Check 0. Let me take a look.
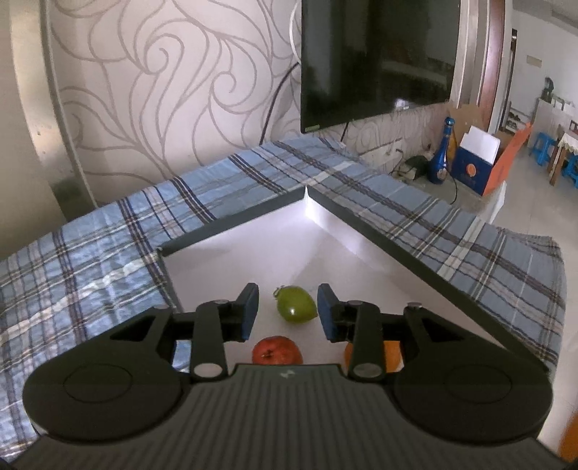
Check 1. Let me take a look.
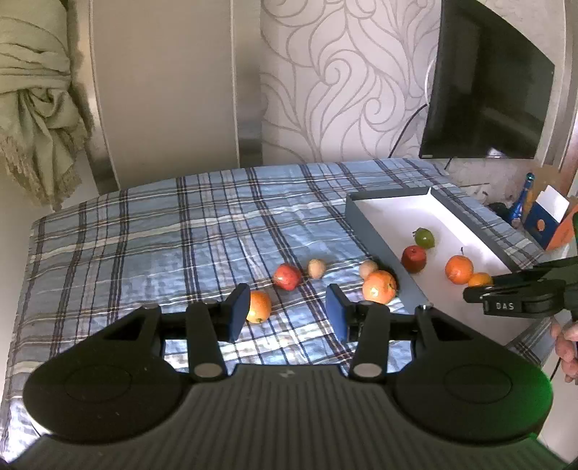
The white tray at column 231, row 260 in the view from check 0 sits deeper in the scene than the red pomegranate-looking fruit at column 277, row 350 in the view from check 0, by 0.101 m.
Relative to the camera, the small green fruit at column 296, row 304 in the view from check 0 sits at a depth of 0.194 m.
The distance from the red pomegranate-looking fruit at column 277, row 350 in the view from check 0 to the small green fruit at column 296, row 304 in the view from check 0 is 0.043 m.
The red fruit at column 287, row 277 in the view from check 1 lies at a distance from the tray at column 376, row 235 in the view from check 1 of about 0.124 m.
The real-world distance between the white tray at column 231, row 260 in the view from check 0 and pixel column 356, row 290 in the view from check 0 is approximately 0.123 m.
